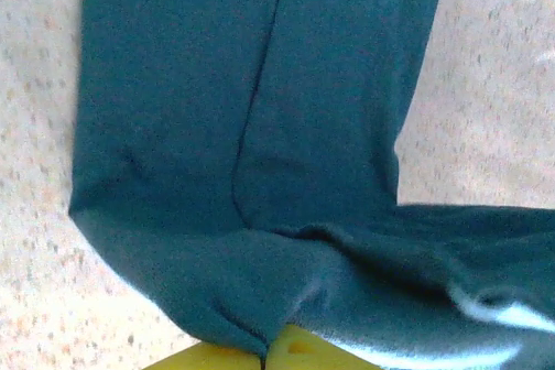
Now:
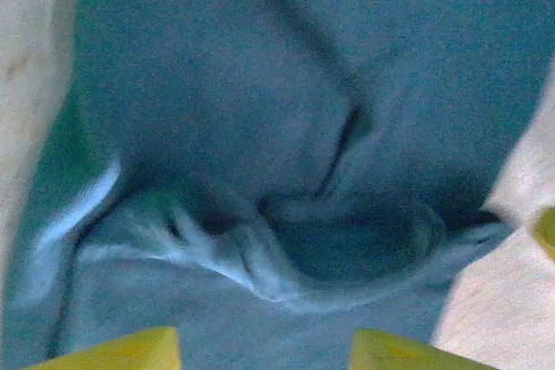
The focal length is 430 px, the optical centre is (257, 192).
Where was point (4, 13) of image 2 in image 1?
out of view
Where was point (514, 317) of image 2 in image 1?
[542, 76]
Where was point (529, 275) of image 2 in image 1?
[549, 24]
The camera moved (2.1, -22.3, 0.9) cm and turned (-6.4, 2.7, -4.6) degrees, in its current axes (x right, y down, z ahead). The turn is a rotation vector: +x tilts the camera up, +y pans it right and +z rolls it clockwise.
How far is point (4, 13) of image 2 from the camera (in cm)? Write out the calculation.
Same point in image 1: out of view, so can't triangulate
Depth by eye ≈ 10.8 cm
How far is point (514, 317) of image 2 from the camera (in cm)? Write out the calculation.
Same point in image 1: (542, 76)
Lens distortion: small
With the camera's turn undone = (542, 76) rotated by (6.4, -2.7, 4.6) degrees = (533, 50)
Shift in y = 50 - 317 = -267 px
Pixels from centre = 50 - 192 = -142 px
Depth = (focal length * move down - pixels from centre * move ahead) / shift = (430 * (-22.3) - (-142) * 0.9) / (-267) = (-9589 - (-127.8)) / (-267) = -9461.2 / (-267) = 35.4 cm
